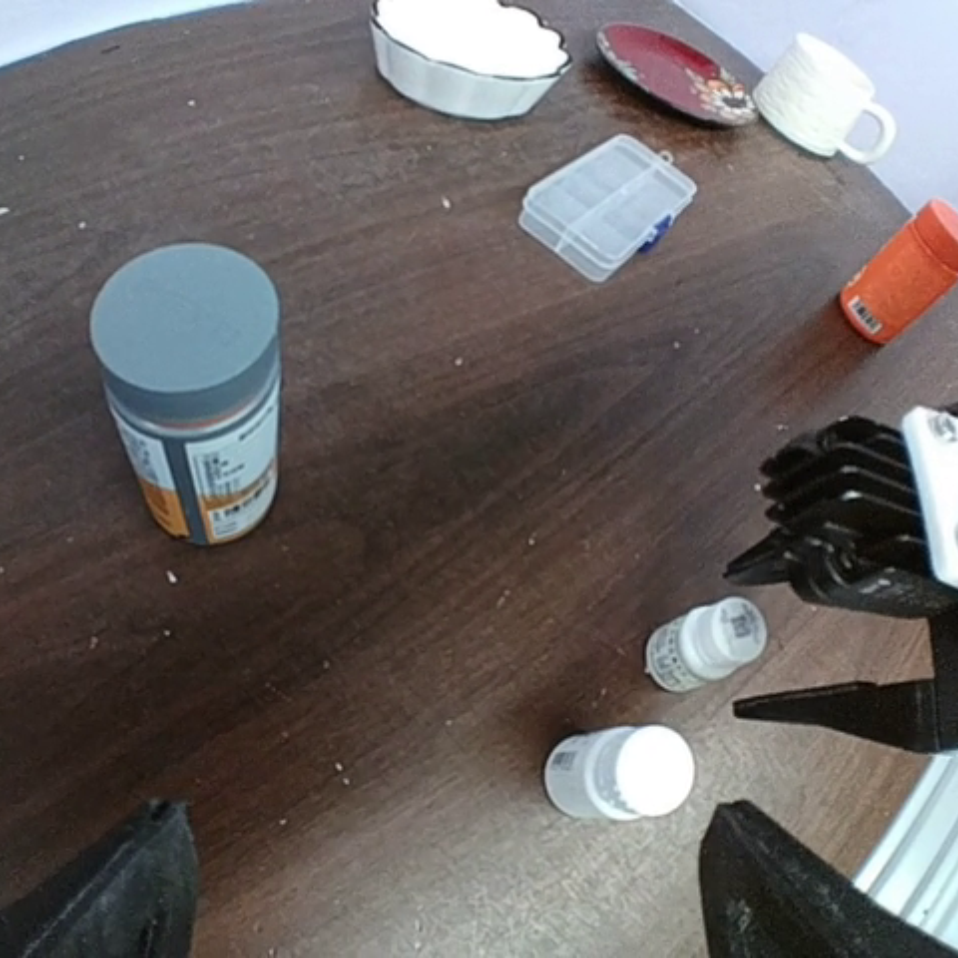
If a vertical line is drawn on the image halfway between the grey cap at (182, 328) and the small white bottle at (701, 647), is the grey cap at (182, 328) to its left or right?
Left.
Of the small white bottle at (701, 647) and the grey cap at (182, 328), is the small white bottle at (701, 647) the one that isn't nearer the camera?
Yes.
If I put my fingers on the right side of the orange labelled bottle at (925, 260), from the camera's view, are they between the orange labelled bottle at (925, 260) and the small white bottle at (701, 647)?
No.
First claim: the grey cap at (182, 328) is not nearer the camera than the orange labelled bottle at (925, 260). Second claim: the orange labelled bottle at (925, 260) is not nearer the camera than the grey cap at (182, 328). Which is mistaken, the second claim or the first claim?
The first claim.
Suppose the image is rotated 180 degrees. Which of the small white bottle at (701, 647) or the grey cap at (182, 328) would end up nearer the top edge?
The small white bottle.
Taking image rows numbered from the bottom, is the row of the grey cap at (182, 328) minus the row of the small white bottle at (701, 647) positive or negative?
Positive.
